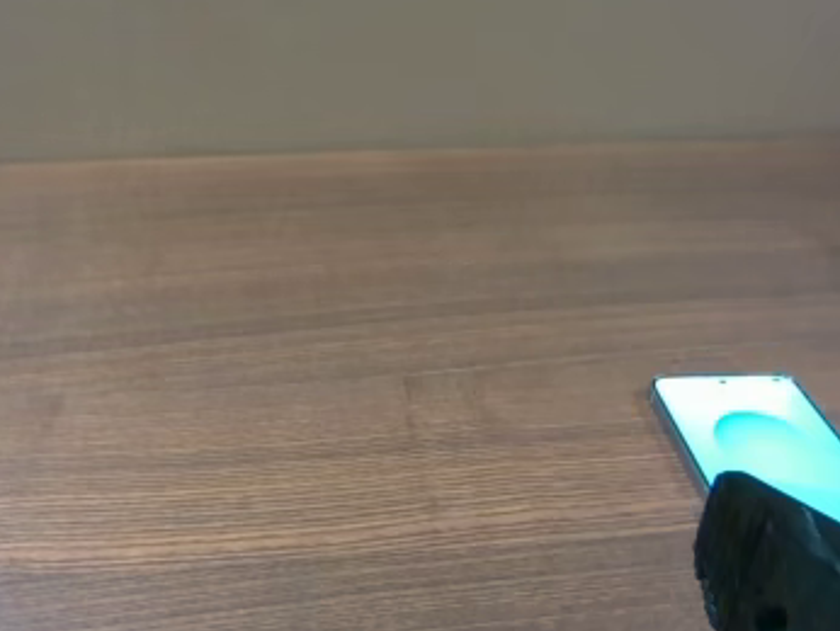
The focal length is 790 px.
Give the along-axis distance from the fingertip plane to the phone.
Options: 21.2 centimetres | 13.3 centimetres

21.2 centimetres

Checking alignment with the phone: does the arm go left or right?
Options: right | left

right

